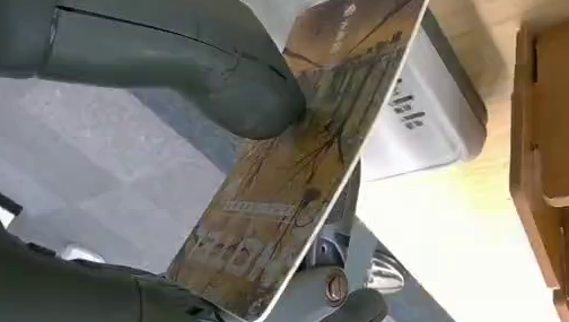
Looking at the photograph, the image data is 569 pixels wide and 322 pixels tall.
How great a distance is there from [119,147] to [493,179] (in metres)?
1.63

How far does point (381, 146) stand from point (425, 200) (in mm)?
84

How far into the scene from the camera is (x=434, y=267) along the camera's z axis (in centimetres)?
30.3

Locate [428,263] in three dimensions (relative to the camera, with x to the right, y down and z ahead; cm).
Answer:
(9.0, 6.4, 30.2)

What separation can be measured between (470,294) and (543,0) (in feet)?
0.70

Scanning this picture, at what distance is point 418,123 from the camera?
0.560 feet

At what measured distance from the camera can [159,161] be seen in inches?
67.10

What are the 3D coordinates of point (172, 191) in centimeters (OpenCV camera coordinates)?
(-42.4, 11.6, 184.3)

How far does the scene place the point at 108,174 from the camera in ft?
6.14

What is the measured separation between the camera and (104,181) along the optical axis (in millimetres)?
1928

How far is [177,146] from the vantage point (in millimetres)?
1601

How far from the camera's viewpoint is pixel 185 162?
1660 mm

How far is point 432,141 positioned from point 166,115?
1383 millimetres

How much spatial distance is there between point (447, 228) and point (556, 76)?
0.14 meters

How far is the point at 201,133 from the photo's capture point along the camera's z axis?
151.4 cm

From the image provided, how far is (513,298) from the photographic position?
30.8 centimetres

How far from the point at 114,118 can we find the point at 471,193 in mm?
1490

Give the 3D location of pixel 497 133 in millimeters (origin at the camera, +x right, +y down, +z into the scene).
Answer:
(90, -11, 206)
